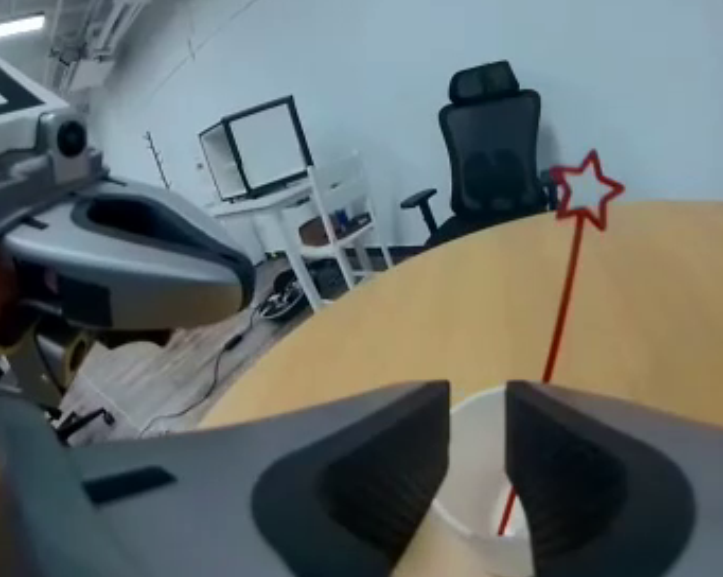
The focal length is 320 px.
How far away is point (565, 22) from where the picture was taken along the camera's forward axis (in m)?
0.985

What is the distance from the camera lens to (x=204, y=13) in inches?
90.54

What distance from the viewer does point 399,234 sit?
2.315m

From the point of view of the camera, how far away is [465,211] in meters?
1.569

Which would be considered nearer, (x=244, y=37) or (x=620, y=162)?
(x=620, y=162)

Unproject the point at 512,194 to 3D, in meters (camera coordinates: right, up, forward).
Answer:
(0.712, 0.449, 1.374)

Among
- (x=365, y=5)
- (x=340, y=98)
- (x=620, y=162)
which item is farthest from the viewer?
(x=340, y=98)

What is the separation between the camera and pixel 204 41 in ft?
8.055

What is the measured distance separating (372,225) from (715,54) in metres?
2.029

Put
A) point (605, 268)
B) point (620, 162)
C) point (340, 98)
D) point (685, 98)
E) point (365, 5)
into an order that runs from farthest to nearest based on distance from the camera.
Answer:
point (340, 98)
point (365, 5)
point (620, 162)
point (685, 98)
point (605, 268)

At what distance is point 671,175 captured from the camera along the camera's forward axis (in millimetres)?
1010

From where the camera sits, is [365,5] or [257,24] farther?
[257,24]

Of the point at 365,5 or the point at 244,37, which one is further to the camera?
the point at 244,37

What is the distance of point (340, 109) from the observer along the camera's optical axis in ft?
6.611

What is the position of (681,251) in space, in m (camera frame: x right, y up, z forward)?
(0.423, 0.031, 0.289)

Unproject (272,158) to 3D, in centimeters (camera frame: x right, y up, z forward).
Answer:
(-54.1, 72.2, 180.6)

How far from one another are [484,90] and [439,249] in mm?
1230

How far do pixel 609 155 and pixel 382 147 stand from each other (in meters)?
1.409

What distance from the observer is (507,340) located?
320mm

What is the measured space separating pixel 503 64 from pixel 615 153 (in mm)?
755

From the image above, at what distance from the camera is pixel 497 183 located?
1402mm

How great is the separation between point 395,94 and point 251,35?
141.8 centimetres

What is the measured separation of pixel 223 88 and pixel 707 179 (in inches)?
142.35
